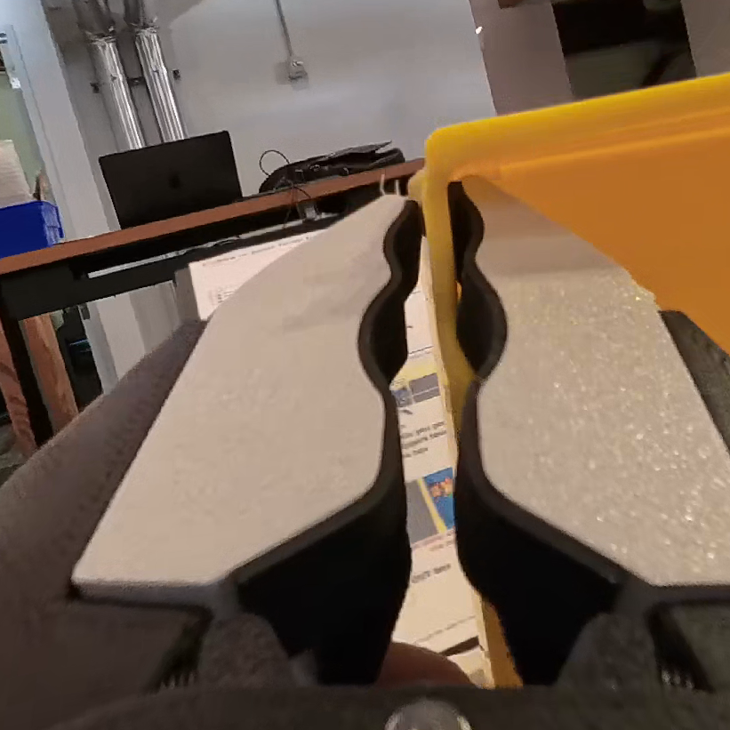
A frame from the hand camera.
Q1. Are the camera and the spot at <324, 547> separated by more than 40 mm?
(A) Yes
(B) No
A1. (A) Yes

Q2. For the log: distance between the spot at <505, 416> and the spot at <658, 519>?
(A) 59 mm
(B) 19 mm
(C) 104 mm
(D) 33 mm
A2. (B) 19 mm

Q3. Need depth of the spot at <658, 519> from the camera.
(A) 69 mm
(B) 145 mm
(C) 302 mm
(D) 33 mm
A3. (A) 69 mm

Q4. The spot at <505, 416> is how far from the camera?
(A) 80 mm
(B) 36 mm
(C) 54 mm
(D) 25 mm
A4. (A) 80 mm

